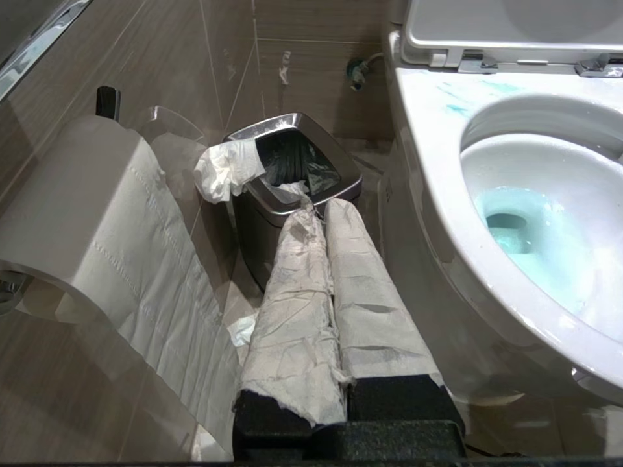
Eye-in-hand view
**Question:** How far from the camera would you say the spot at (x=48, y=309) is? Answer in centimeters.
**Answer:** 20.5

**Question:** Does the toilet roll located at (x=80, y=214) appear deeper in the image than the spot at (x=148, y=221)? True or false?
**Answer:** False

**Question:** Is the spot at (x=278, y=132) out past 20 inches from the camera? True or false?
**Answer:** True

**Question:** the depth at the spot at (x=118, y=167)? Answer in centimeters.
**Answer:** 22.5

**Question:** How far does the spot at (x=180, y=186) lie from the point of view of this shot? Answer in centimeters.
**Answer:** 56.3

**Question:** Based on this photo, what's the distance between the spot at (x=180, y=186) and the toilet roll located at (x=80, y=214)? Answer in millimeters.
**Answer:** 369

